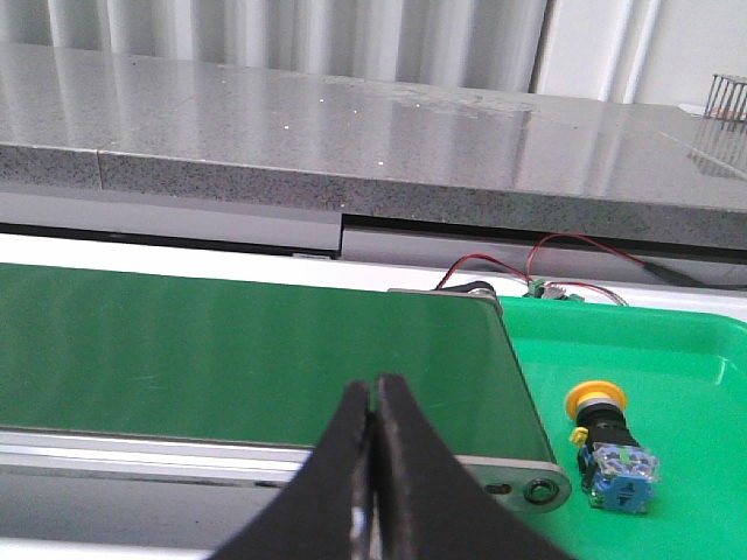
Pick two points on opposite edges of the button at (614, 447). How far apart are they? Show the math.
True size: about 7.9 cm
Opposite edges: (599, 380), (629, 513)
Apparent size = sqrt((629 - 599)^2 + (513 - 380)^2) = 136 px
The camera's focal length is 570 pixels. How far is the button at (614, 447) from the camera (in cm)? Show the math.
Depth = focal length * true size / apparent size = 570 * 7.9 / 136 = 33.1 cm
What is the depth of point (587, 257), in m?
0.573
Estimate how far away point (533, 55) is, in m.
1.075
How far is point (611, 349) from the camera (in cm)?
46.7
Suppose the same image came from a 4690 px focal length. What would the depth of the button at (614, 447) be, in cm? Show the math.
Depth = focal length * true size / apparent size = 4690 * 7.9 / 136 = 272.4 cm
